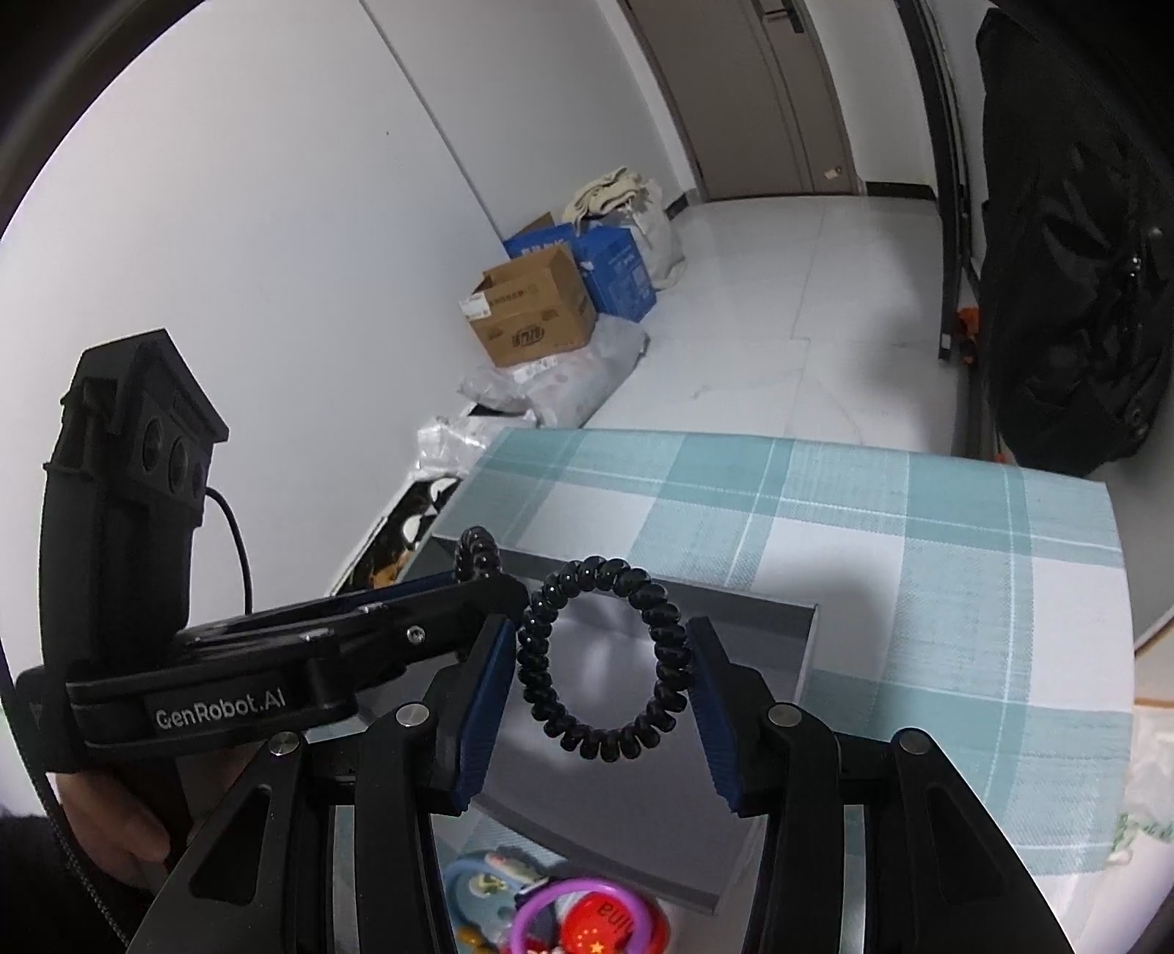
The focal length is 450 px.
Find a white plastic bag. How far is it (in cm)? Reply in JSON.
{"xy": [564, 389], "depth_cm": 97.6}
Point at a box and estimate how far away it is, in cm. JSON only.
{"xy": [532, 310], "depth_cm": 96.1}
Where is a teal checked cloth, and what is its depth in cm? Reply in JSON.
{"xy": [968, 588], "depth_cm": 15.2}
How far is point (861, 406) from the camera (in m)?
0.771
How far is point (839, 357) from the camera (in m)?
0.877
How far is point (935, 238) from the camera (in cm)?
107.0
